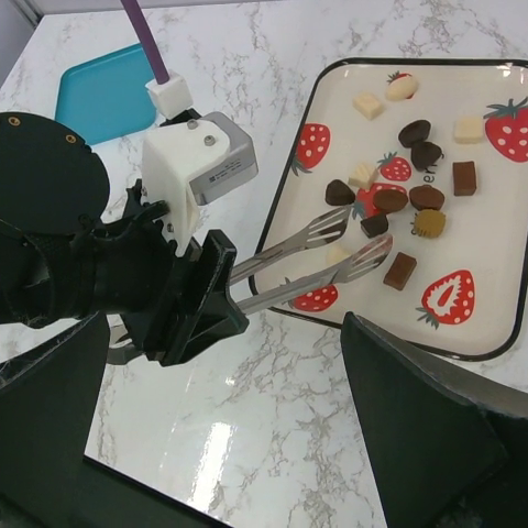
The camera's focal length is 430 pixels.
- Considering only the image, should the chocolate at <464, 177> be slid left or right to align with the gripper?
A. right
B. left
- B
- To come in line with the gripper, should the tray at <494, 204> be moved right or left in this photo?
A. left
B. right
- A
- do the fingertips undershoot the chocolate at <464, 177> when the gripper goes 100mm forward?
A. Yes
B. No
- A
